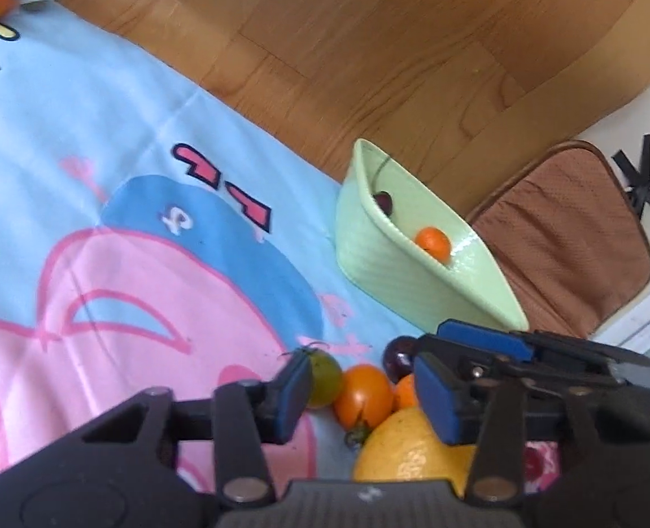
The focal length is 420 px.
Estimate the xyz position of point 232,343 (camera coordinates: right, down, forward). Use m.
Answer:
(-0.041, 0.035, 0.183)

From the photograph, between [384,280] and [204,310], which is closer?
[204,310]

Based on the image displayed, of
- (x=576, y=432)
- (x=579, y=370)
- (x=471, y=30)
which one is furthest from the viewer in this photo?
(x=471, y=30)

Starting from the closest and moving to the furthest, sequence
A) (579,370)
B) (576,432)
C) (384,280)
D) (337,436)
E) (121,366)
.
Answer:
(576,432) → (121,366) → (337,436) → (579,370) → (384,280)

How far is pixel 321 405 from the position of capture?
6.99 inches

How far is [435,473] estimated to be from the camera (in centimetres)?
13.3

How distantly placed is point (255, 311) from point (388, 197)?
0.739 ft

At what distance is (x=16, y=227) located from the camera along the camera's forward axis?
0.452 feet

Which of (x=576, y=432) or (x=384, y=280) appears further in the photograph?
(x=384, y=280)

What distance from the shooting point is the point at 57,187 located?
16.5 centimetres

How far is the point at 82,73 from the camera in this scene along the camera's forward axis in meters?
0.232

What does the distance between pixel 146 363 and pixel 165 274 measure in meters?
0.048

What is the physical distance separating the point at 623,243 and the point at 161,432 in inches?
25.62

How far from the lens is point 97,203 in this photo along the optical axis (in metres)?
0.179

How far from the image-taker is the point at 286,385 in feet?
0.375

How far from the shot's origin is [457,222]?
42.8 cm

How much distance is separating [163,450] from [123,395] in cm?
6.8

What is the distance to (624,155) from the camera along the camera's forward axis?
44.4cm

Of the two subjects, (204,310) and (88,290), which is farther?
(204,310)

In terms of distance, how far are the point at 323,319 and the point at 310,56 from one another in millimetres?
276

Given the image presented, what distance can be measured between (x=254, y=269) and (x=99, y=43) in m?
0.236

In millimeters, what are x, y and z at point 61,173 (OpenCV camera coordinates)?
(-129, -43, 172)

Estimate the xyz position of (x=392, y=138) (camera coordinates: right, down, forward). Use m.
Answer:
(0.072, -0.138, 0.443)
